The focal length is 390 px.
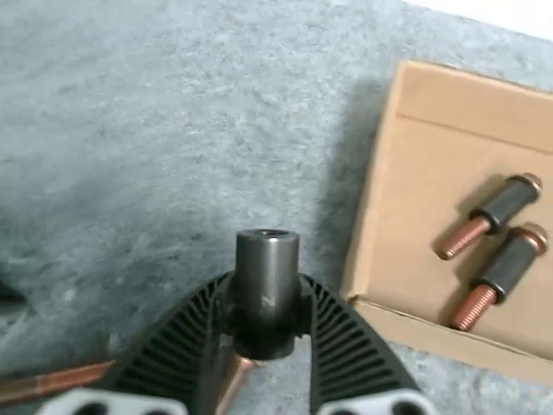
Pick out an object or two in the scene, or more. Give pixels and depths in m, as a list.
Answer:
- copper bolt shank (232,379): 0.165 m
- cardboard box (380,185): 0.181 m
- dark sleeve (266,260): 0.112 m

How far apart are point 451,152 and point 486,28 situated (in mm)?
154

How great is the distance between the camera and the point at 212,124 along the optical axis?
9.79 inches

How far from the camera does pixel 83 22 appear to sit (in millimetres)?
290

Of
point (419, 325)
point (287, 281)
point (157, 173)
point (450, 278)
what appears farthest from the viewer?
point (157, 173)

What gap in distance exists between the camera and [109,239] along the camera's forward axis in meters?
0.200

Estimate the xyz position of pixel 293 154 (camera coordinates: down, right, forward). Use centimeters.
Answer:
(-3.3, 0.4, 24.1)

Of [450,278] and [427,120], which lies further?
[427,120]

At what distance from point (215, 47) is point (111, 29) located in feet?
0.257

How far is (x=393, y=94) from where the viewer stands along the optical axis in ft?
0.710

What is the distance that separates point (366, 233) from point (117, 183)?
14.1cm

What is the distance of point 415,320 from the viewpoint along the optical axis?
15.1 cm

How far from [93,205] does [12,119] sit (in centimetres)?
8.5

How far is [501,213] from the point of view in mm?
209

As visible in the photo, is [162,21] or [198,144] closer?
[198,144]

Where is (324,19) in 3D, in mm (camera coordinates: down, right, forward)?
(-153, 30, 317)

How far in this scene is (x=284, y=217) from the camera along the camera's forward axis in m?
0.216

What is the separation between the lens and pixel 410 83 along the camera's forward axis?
24.0 cm
